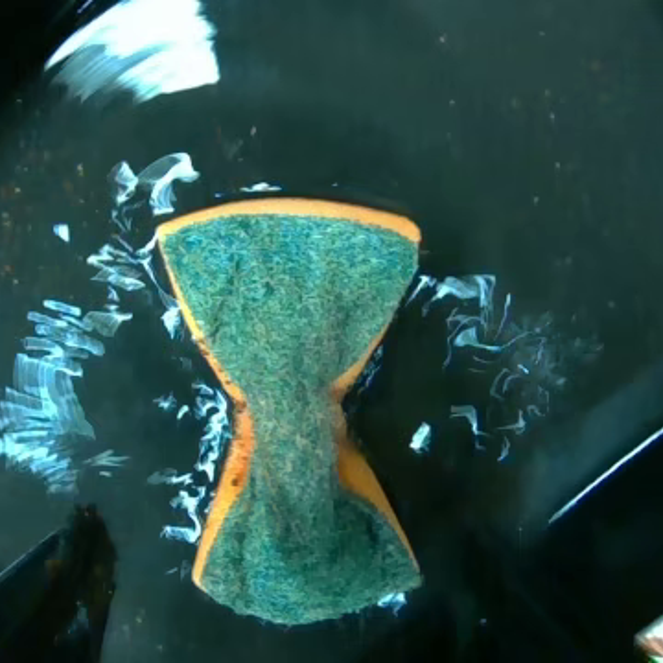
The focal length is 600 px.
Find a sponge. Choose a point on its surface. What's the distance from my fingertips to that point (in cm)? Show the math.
Where the fingertips would meet: at (274, 545), depth ≈ 9.5 cm
Sponge: at (290, 267), depth ≈ 11.9 cm
Ahead = object depth - fingertip depth = 11.9 - 9.5 = 2.4 cm
Right of the fingertips ≈ 0.3 cm
Down from the fingertips ≈ -4.7 cm
Distance = √(ahead² + right² + down²) = √(2.4² + 0.3² + (-4.7)²) = 5.3 cm
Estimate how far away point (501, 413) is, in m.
0.157
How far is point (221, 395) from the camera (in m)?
0.154
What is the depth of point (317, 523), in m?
0.127
